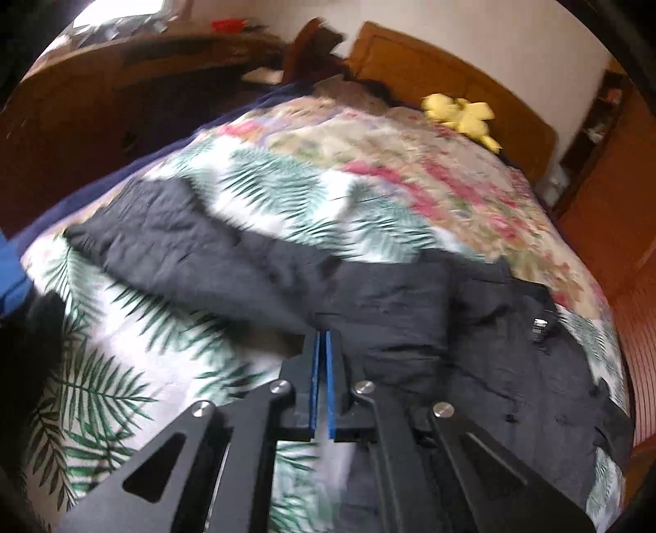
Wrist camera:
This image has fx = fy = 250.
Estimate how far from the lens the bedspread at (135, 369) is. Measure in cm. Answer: The depth is 13.3cm.
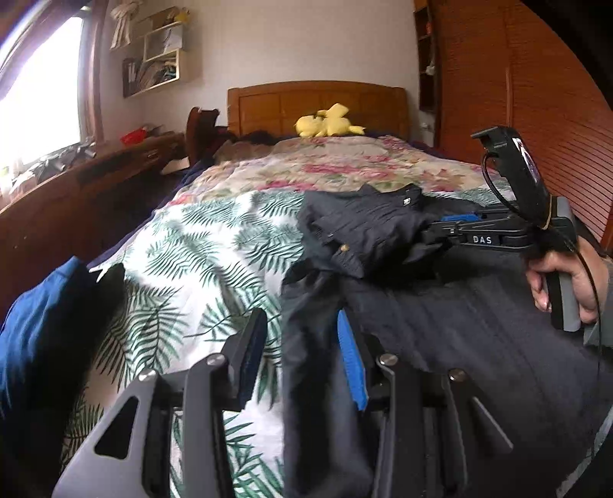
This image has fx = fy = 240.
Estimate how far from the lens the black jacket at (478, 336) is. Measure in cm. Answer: The depth is 18.7cm.
